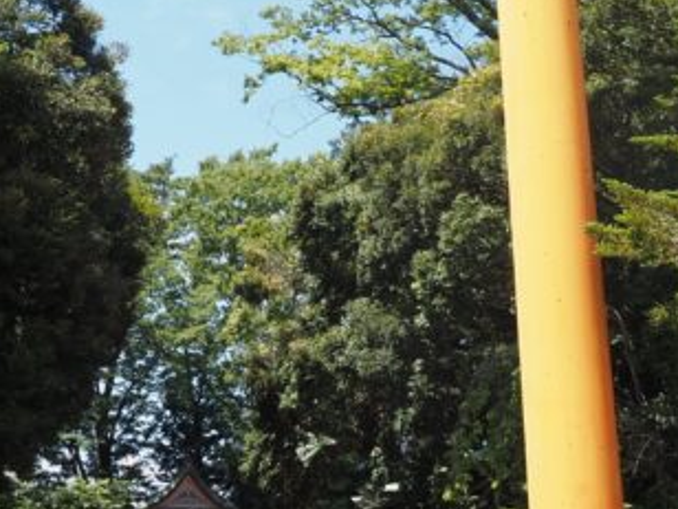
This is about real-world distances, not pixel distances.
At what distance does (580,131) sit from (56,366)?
8734mm

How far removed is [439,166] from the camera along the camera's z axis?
1708 centimetres

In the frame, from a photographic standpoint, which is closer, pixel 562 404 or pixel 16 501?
pixel 562 404

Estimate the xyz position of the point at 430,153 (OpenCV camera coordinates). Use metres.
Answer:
(1.04, -1.19, 17.18)

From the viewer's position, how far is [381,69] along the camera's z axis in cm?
2214

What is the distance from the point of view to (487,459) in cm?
1638

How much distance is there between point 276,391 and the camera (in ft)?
82.3

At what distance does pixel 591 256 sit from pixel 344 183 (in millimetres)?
9554

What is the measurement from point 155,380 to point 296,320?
18779 mm

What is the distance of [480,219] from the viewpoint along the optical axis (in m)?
16.4

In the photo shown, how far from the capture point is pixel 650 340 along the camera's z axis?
610 inches

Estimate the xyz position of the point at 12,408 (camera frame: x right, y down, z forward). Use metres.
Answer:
(-3.97, 1.87, 17.71)

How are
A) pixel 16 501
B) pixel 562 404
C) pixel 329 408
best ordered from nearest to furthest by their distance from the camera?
pixel 562 404, pixel 329 408, pixel 16 501

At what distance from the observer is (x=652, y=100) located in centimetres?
1543

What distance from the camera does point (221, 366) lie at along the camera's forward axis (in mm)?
39615

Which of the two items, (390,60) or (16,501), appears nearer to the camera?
(390,60)

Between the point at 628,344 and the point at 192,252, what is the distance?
2362 cm

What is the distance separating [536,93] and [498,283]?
513cm

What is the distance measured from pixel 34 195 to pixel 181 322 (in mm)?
21546

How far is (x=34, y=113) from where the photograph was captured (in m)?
18.5

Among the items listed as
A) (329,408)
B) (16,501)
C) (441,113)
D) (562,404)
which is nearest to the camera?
(562,404)

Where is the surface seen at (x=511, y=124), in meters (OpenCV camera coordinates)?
(1.38, -1.06, 11.99)
